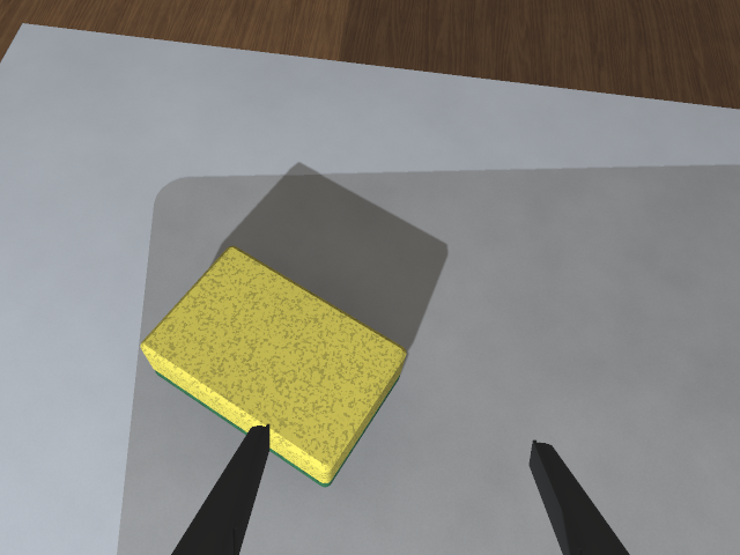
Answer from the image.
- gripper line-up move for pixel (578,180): 10.2 cm to the right, then 2.6 cm up.
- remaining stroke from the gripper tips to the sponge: 9.6 cm.
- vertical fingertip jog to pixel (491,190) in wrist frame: 2.3 cm up.
